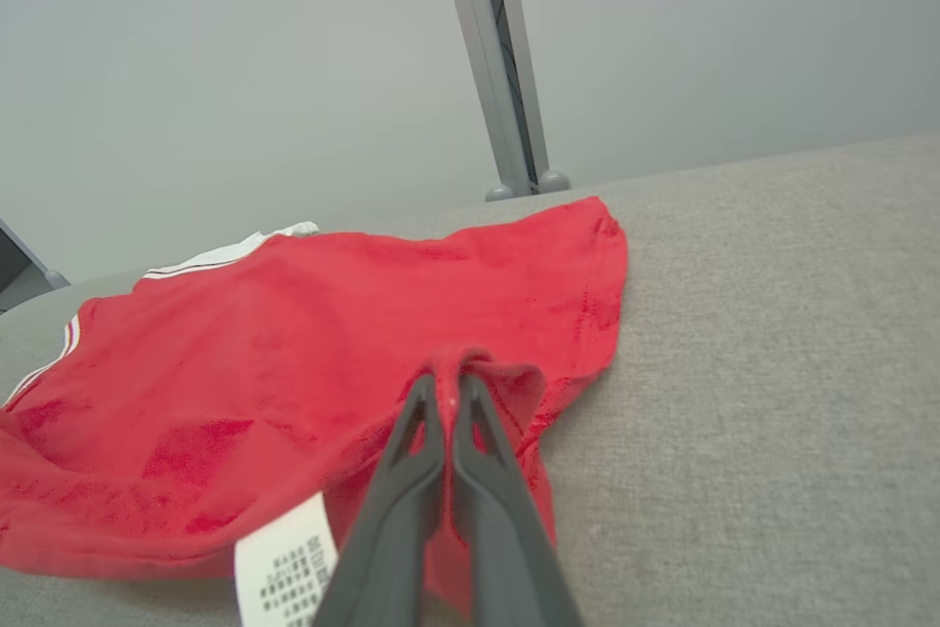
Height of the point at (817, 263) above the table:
0.0in
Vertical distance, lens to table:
6.3in
